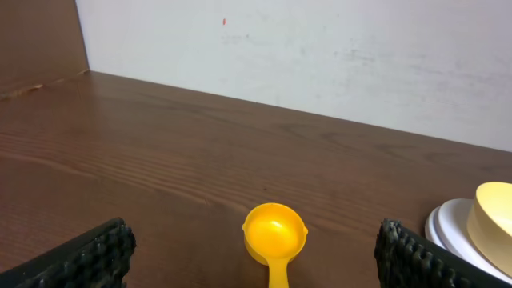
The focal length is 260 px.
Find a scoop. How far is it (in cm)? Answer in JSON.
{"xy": [274, 229], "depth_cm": 29.9}
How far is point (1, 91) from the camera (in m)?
0.483
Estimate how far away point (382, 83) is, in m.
0.559
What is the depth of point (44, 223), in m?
0.269
